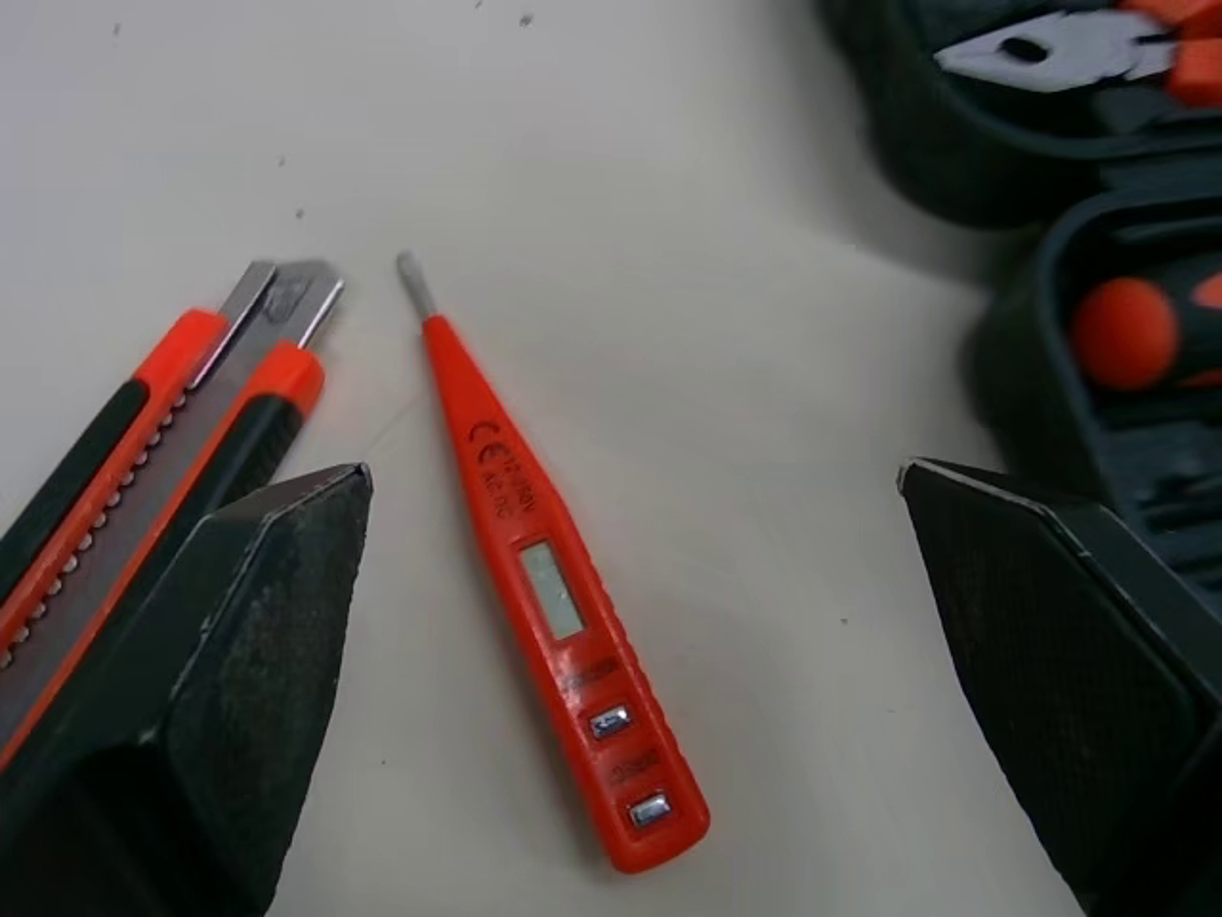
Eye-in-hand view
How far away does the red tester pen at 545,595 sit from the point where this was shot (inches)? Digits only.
5.3
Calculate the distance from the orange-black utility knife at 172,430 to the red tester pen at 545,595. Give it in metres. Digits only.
0.083
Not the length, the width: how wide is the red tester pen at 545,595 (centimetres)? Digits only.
1.8
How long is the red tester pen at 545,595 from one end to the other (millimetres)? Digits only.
111
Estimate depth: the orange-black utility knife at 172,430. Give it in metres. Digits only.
0.150
